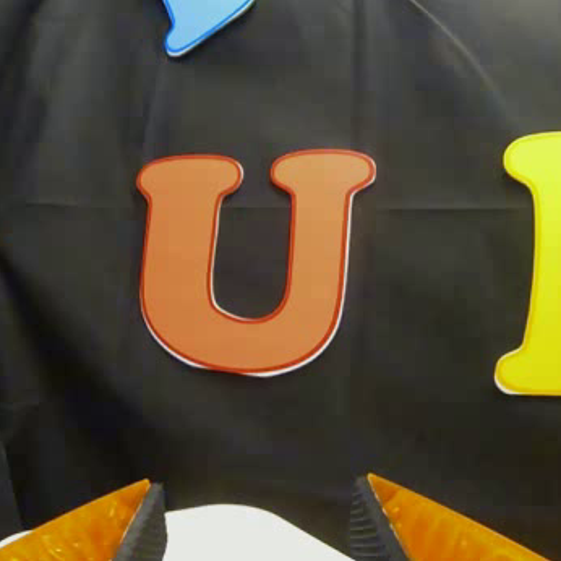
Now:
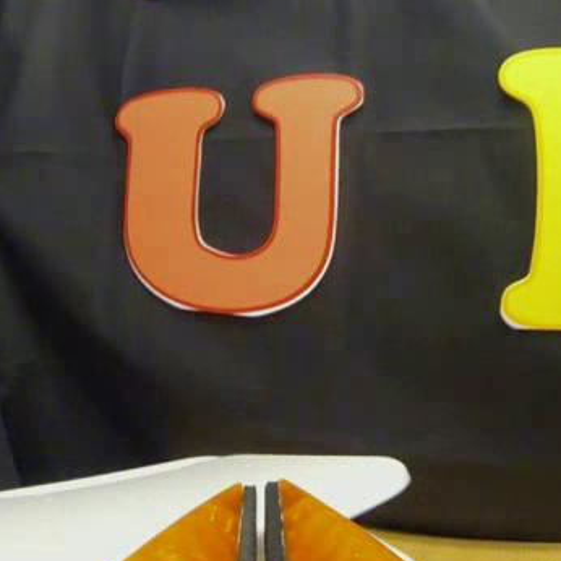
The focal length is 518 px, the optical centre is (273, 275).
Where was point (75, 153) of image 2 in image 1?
[95, 208]
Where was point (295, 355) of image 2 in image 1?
[299, 413]
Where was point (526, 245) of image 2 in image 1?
[520, 318]
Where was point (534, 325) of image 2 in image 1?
[524, 390]
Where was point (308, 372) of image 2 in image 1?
[311, 429]
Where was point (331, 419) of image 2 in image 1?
[330, 473]
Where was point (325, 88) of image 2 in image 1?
[340, 164]
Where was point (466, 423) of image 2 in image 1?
[457, 480]
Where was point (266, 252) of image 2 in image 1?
[277, 318]
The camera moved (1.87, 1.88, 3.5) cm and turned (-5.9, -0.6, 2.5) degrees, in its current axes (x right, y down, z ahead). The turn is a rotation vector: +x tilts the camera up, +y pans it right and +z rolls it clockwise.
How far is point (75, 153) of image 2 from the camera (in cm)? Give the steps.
In image 1: (95, 208)
Lens distortion: too large to triangulate
Estimated depth: about 65.0 cm
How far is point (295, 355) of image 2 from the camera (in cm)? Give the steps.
In image 1: (299, 413)
Lens distortion: too large to triangulate
Estimated depth: about 54.9 cm
